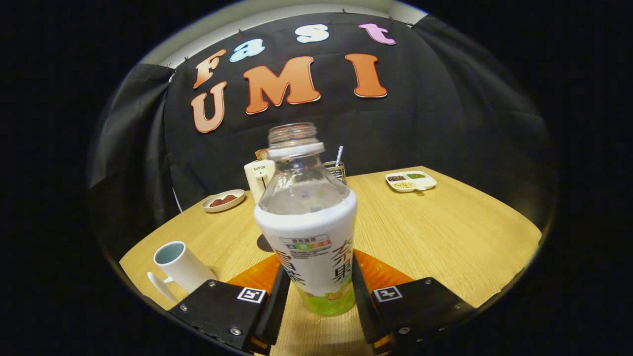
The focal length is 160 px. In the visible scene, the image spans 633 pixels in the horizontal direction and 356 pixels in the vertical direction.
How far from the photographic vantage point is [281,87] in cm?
56.5

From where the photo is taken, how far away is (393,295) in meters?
0.060

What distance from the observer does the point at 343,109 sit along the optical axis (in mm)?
585

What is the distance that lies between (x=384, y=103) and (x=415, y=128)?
18.4 centimetres

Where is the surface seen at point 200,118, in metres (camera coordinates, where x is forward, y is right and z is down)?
(0.640, -0.668, -0.420)

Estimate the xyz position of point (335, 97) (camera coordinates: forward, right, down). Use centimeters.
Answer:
(57.0, 6.0, -40.8)

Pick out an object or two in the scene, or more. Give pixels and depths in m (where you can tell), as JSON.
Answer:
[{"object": "wire basket", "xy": [338, 171]}, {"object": "white cup", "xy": [179, 264]}, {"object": "wooden table", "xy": [445, 237], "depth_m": 0.210}, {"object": "uncapped clear bottle", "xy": [309, 232]}, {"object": "white appliance", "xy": [259, 177], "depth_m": 0.409}, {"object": "dark round coaster", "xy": [264, 243], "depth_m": 0.287}]

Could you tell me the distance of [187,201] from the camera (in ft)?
2.693

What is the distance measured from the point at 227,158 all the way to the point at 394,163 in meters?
0.785

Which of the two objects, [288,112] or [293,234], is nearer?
[293,234]

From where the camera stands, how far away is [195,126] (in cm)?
65.6

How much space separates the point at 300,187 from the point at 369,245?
0.747 ft

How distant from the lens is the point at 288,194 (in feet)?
0.259

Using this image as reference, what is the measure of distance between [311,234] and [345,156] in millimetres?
608

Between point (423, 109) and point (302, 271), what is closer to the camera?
point (302, 271)

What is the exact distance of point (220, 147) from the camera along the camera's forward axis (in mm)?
686

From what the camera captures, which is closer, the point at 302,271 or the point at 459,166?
the point at 302,271

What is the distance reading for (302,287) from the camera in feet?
0.331
